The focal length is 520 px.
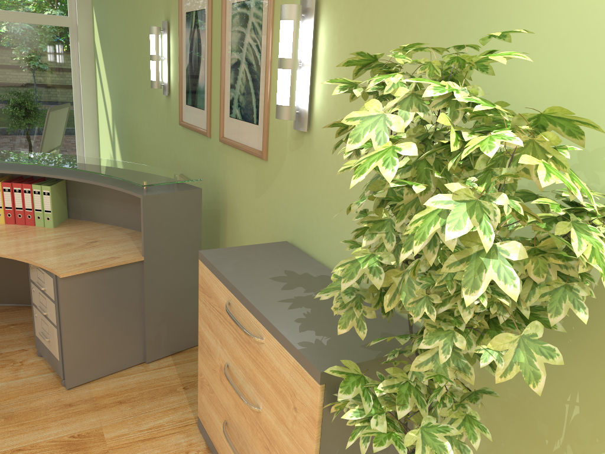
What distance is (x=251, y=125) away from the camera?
2.96 metres

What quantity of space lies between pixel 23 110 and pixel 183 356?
5.22 meters

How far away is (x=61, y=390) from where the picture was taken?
9.68 ft

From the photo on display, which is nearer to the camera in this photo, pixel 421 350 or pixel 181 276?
pixel 421 350

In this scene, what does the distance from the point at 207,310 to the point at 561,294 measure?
167 cm

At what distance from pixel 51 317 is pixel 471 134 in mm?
2703

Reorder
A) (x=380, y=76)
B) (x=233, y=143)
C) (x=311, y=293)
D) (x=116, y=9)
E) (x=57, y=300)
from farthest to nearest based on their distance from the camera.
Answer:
(x=116, y=9) > (x=233, y=143) > (x=57, y=300) > (x=311, y=293) > (x=380, y=76)

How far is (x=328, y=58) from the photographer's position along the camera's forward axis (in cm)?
222

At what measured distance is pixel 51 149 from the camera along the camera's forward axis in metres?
5.87

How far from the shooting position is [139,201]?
3438 millimetres

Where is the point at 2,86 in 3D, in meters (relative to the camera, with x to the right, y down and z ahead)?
(-4.23, -1.99, 7.39)

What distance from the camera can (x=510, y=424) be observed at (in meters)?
1.53

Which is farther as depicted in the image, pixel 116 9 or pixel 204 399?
pixel 116 9

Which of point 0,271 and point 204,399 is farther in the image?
point 0,271

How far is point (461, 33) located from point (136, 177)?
2.16 m

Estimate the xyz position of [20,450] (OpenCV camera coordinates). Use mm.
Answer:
(-1338, 1060, 2484)

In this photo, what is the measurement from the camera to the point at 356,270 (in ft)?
3.72

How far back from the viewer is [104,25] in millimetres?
6765

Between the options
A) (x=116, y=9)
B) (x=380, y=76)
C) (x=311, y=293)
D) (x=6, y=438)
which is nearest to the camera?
(x=380, y=76)

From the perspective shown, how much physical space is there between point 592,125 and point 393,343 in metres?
1.02

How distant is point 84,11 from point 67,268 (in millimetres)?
6027

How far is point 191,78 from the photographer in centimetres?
383

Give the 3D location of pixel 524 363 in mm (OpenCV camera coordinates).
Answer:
(427, 263, 1006)
